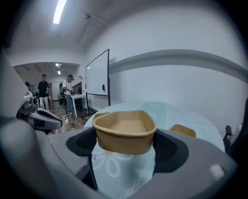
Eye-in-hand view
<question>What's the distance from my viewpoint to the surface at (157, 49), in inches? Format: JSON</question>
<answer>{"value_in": 23.1}</answer>
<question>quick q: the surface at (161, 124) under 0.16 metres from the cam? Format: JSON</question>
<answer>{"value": false}</answer>
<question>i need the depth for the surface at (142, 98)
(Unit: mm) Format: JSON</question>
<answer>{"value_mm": 1008}</answer>
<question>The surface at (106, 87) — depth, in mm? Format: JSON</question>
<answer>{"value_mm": 1055}</answer>
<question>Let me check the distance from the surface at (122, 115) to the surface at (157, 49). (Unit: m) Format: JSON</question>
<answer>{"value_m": 0.961}</answer>
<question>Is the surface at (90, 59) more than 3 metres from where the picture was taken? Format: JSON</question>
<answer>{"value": false}</answer>
